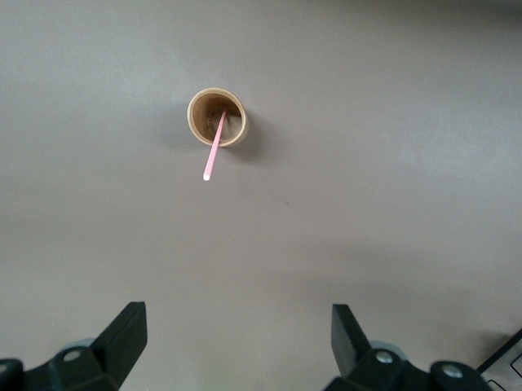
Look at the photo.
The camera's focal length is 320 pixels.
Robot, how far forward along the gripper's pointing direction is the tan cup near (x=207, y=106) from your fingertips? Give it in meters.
Something like 0.352 meters.

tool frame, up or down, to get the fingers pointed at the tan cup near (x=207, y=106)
To aim directly at the tan cup near (x=207, y=106), the end effector must shift, in its own frame, up.

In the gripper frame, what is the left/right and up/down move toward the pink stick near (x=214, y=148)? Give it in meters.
Move 0.051 meters to the left and 0.094 meters up.

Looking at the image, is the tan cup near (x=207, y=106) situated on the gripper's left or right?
Left, as far as I can tell.

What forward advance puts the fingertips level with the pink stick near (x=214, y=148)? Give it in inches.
Roughly 10.8 inches.

